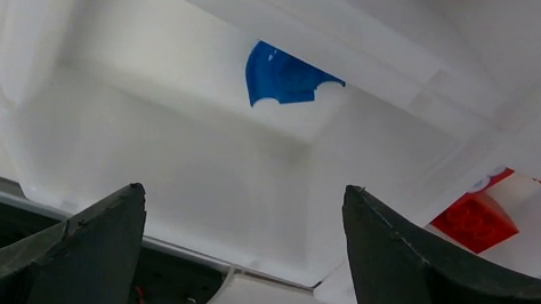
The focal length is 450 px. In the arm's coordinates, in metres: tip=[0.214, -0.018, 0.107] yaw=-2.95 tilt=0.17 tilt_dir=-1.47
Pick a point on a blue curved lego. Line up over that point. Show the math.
Blue curved lego: at (280, 77)
Going straight down, the gripper lands at: (245, 49)
Error right in the picture ≈ 0.016 m
Error up in the picture ≈ -0.006 m
Picture right, in the arm's axes = (cos(yaw), sin(yaw)) = (cos(-2.95), sin(-2.95)) = (-0.982, -0.190)
Picture up, in the arm's axes = (-sin(yaw), cos(yaw)) = (0.190, -0.982)
Move = error right × picture right + error up × picture up = 0.016 × (-0.982, -0.190) + (-0.006) × (0.190, -0.982) = (-0.017, 0.003) m
New position = tip + move = (0.214, -0.018) + (-0.017, 0.003) = (0.197, -0.015) m
Length of the move = √((-0.017)² + 0.003²) = 0.017 m
Lined up before moving (within 0.02 m)? 0.017 < 0.02, so yes
